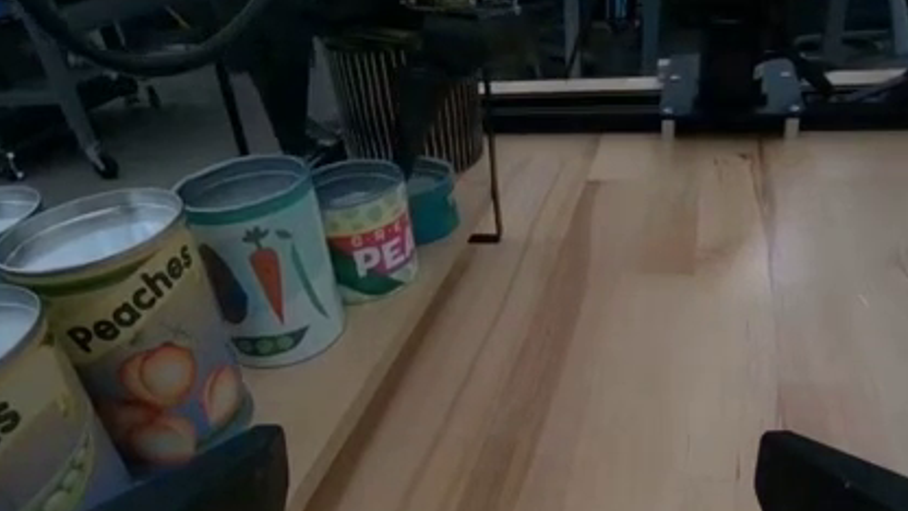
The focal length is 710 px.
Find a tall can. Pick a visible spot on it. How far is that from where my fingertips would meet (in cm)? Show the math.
Where the fingertips would meet: pixel (539, 469), depth ≈ 11.0 cm
Tall can: pixel (361, 186), depth ≈ 38.4 cm
Forward = object depth - fingertip depth = 38.4 - 11.0 = 27.4 cm
Right of the fingertips ≈ -7.1 cm
Down from the fingertips ≈ -10.5 cm
Straight-line distance = sqrt(forward^2 + right^2 + down^2) = sqrt(27.4^2 + (-7.1)^2 + (-10.5)^2) = 30.2 cm
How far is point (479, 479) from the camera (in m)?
0.33
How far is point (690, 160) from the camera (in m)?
0.62
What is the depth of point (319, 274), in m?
0.33
